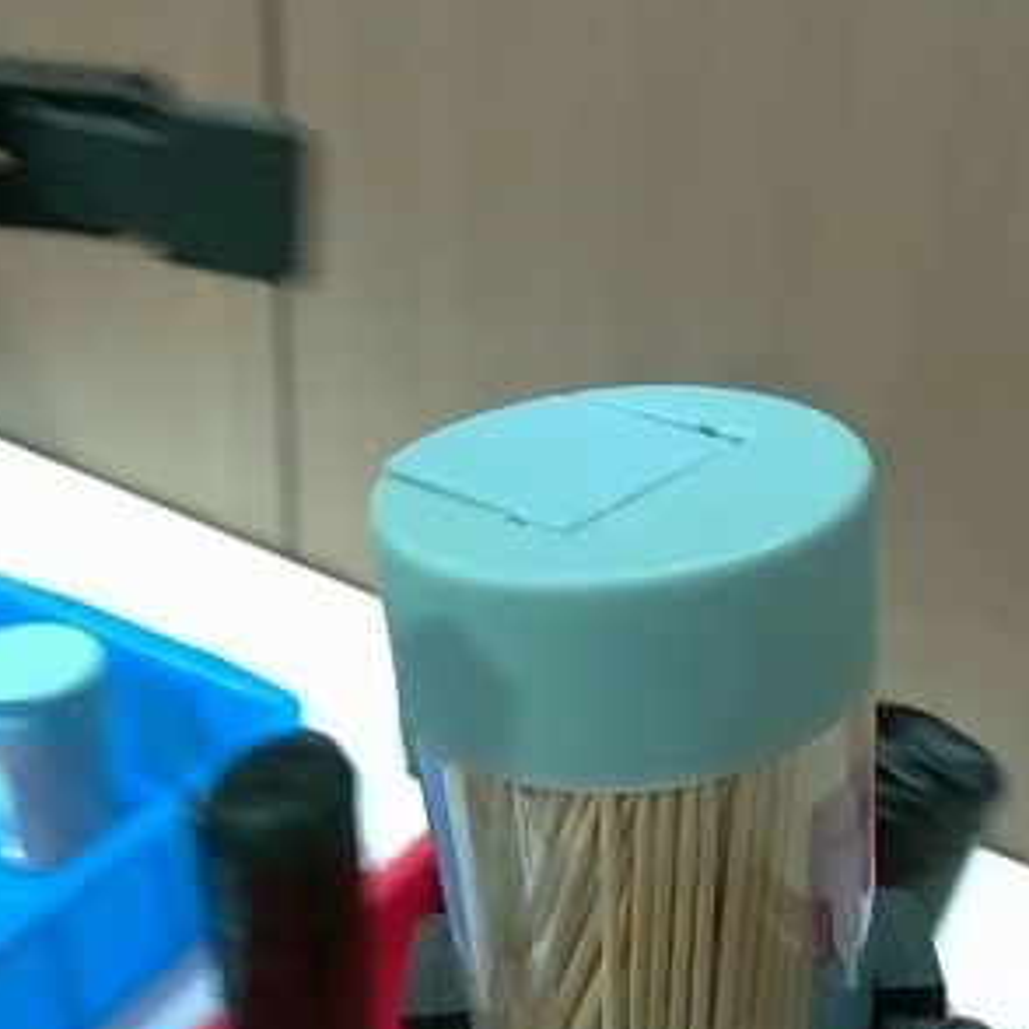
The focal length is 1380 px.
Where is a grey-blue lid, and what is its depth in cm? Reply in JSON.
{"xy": [624, 572], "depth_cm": 10.4}
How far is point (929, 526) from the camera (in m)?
0.54
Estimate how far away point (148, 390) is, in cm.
74.7
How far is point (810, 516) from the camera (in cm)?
11.1
